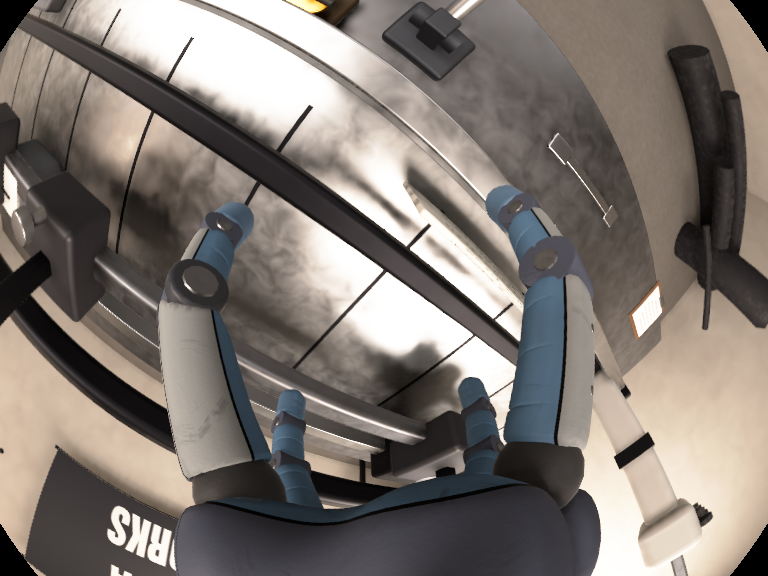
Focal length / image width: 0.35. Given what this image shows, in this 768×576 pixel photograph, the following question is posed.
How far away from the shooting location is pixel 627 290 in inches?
31.92

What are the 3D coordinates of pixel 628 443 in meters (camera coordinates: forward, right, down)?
(0.581, 0.890, 0.566)

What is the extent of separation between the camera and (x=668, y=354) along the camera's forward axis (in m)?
2.027

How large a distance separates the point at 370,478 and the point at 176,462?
2773 mm

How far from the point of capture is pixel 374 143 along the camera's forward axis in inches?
18.29

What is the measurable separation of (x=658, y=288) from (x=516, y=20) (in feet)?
4.096

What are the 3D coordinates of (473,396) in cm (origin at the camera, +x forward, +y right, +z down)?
(15.0, 5.5, 6.6)

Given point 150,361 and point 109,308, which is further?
point 150,361

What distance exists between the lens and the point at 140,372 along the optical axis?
2.202 metres

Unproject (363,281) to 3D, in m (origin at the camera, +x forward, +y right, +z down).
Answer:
(0.631, -0.048, -0.015)

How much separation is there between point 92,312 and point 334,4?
1475 mm

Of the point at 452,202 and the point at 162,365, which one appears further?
the point at 452,202

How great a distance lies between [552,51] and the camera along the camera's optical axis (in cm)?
38.9

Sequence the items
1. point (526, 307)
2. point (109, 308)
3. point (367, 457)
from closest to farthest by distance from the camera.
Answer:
point (526, 307), point (109, 308), point (367, 457)

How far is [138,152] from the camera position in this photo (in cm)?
39.5

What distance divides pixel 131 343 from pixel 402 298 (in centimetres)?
121.9

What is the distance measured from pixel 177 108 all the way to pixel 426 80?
478 millimetres

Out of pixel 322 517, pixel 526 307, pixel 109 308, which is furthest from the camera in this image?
pixel 109 308

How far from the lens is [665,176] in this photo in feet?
4.233

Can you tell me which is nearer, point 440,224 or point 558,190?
point 440,224

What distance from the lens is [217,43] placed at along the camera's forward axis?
12.07 inches

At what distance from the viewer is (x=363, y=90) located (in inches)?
12.15

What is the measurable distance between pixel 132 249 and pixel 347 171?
25.66 inches
